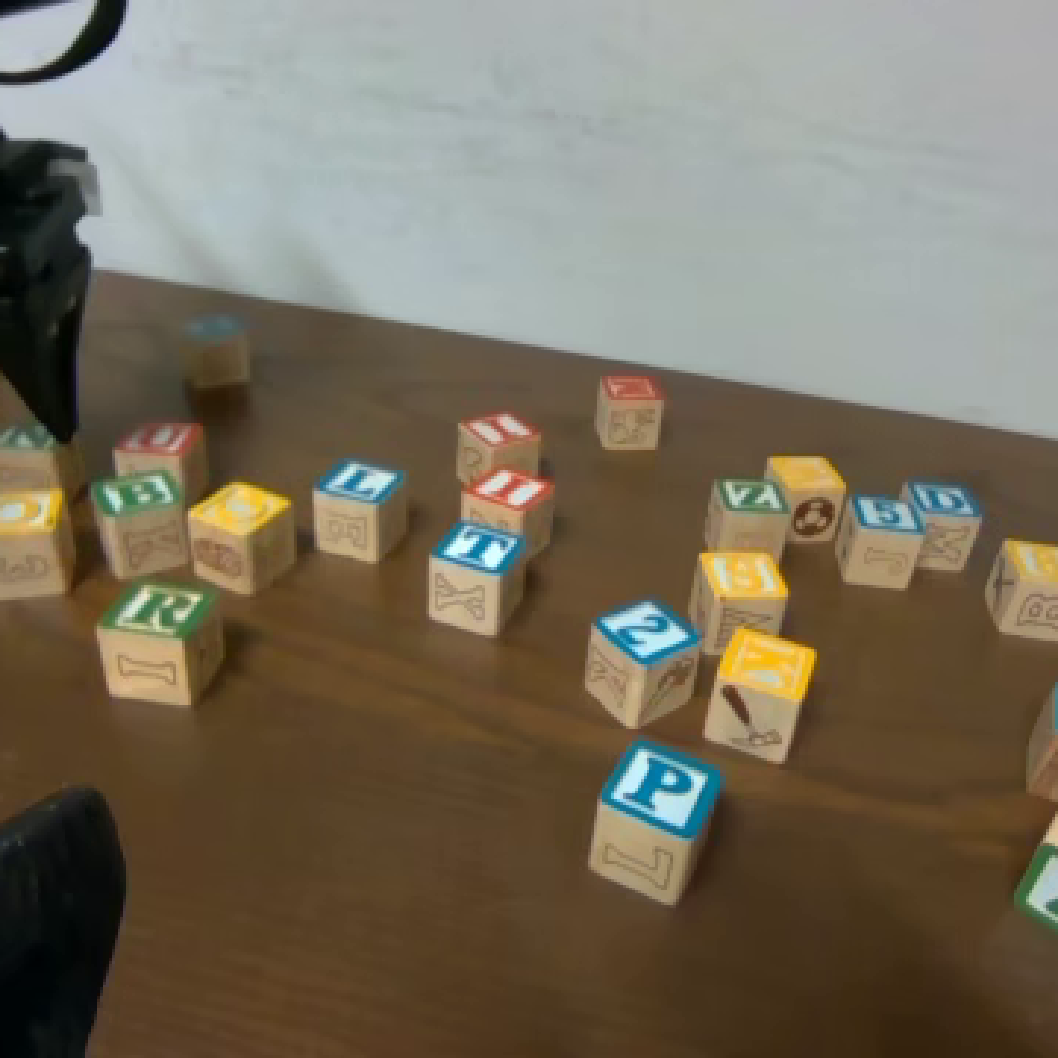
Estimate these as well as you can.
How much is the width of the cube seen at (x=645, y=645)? About 43mm, judging by the image.
